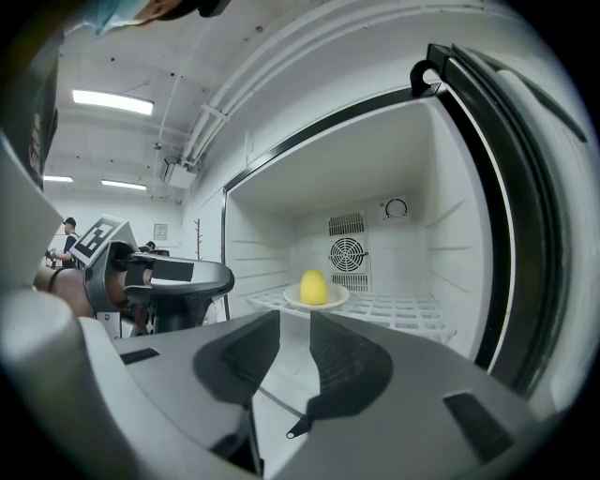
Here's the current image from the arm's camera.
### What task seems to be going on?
Moving food in or out of a fridge

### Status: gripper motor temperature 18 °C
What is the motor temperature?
The gripper motor temperature is 18 °C.

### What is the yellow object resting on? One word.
Plate

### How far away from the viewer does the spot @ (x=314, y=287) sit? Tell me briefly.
0.210 m from the camera.

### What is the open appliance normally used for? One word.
Cooling

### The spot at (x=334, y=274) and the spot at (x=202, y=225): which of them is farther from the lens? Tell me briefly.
Farther: the spot at (x=202, y=225)

